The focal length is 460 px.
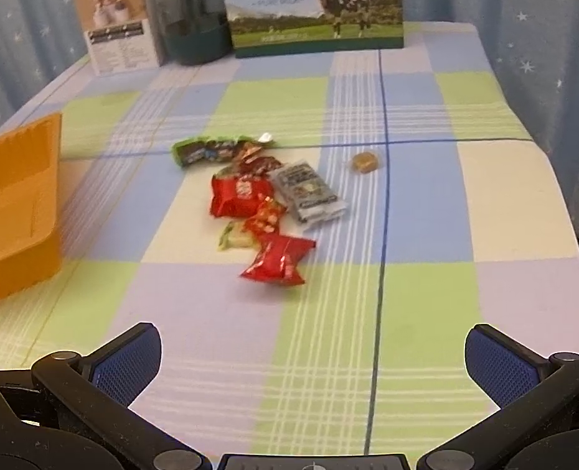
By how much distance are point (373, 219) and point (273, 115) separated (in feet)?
0.749

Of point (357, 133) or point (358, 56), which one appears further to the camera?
point (358, 56)

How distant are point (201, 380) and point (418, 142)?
0.337 metres

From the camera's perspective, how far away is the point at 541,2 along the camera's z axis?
73.1 cm

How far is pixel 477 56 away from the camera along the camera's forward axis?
631 millimetres

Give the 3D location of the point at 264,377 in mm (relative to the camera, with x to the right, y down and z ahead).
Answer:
(-18, 101, 319)

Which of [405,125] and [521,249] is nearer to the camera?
[521,249]

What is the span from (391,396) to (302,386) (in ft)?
0.203

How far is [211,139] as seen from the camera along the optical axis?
0.497 metres

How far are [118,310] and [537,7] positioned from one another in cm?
88.9

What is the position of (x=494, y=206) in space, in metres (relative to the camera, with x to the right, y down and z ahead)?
(0.189, -0.025, 0.404)

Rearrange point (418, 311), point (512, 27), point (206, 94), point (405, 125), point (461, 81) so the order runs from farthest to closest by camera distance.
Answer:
point (512, 27)
point (206, 94)
point (461, 81)
point (405, 125)
point (418, 311)

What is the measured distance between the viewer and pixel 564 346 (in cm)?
29.1

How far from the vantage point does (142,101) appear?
2.198 feet

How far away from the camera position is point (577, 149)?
1.009 meters

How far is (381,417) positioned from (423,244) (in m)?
0.162

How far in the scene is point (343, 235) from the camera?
41.0 centimetres

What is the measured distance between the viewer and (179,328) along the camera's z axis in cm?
36.1

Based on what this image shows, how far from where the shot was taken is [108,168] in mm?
548

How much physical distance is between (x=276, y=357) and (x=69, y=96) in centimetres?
65.3

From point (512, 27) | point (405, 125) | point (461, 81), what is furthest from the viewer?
point (512, 27)

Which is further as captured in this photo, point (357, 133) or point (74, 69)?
point (74, 69)

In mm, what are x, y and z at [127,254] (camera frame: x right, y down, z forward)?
(-156, 20, 433)
